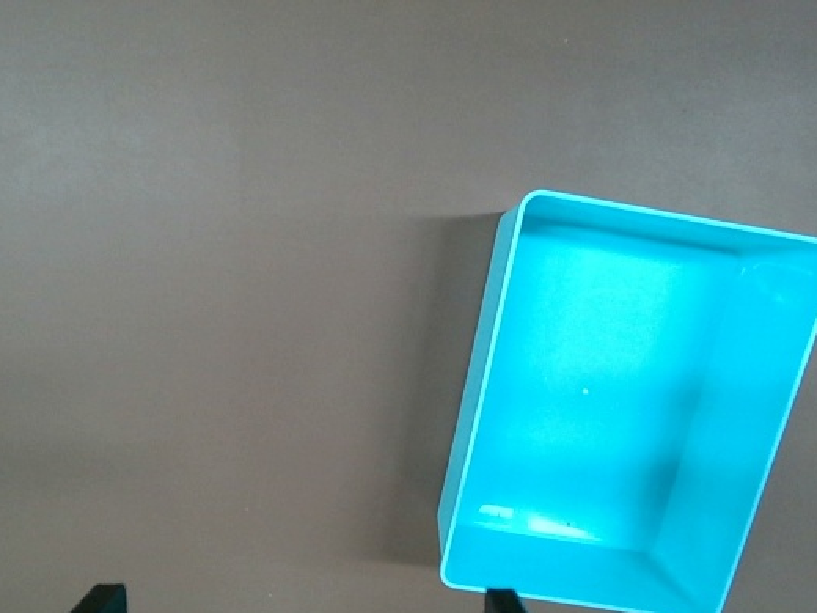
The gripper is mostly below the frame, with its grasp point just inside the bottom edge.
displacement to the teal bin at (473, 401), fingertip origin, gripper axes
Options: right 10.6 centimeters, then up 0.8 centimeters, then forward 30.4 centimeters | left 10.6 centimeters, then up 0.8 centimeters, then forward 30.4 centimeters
right 10.6 centimeters, then up 0.8 centimeters, then forward 30.4 centimeters

